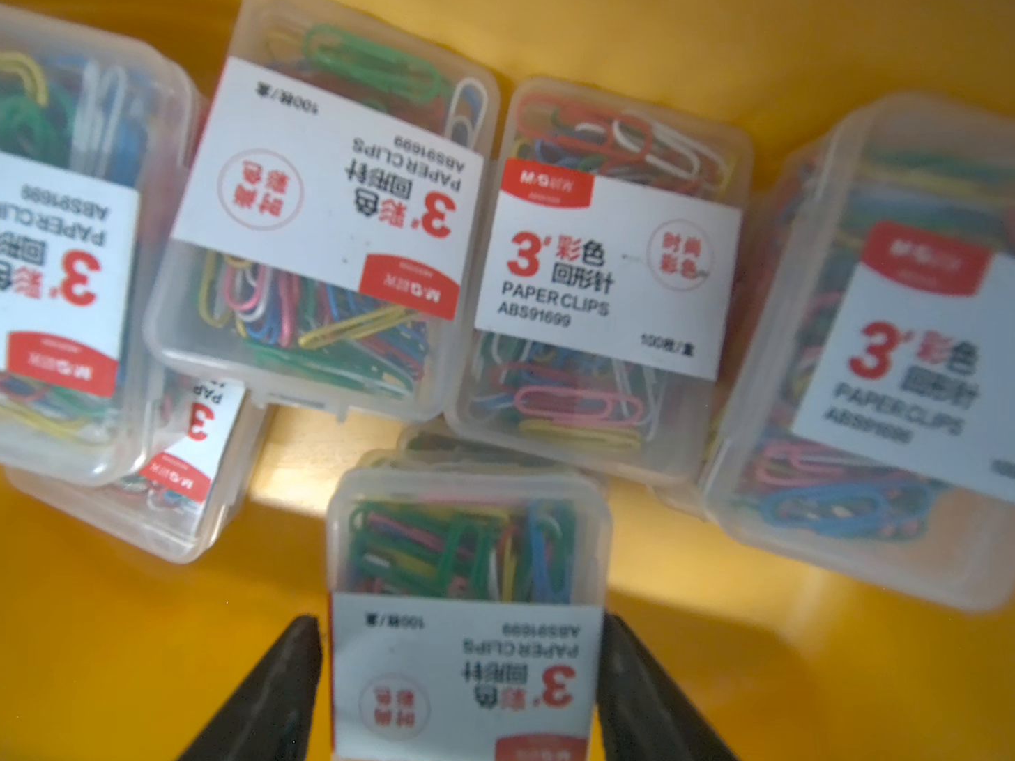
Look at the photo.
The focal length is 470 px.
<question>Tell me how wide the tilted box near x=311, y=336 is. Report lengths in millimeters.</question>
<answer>My estimate is 48 mm.</answer>
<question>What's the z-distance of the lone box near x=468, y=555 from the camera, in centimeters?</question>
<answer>I'd estimate 7.9 cm.</answer>
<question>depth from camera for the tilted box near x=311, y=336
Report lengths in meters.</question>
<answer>Maybe 0.086 m.</answer>
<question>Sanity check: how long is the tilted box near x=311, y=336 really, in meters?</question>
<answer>That's around 0.070 m.</answer>
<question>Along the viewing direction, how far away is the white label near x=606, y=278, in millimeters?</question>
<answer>It's 90 mm away.</answer>
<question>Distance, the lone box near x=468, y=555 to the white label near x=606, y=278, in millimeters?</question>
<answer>It's about 54 mm.</answer>
